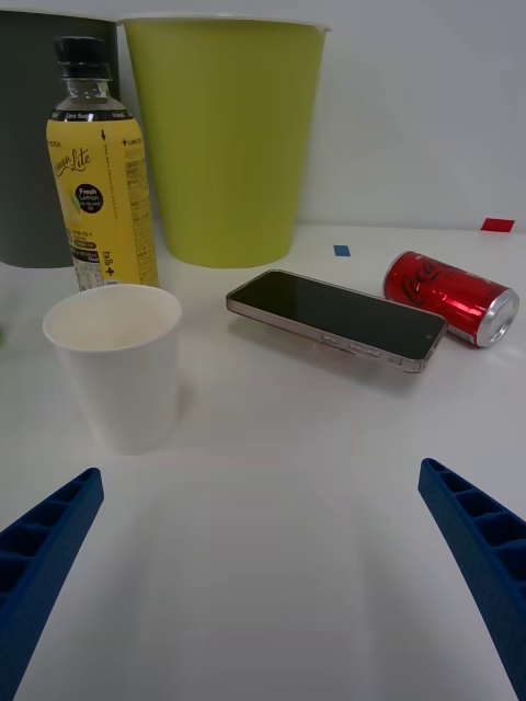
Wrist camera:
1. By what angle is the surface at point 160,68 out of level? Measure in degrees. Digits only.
82
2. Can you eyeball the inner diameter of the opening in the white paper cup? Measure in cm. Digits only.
6
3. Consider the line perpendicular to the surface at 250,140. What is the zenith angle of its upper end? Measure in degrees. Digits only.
83
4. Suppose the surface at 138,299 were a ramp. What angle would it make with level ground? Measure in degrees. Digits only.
79
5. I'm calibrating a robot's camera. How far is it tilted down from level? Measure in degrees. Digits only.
34
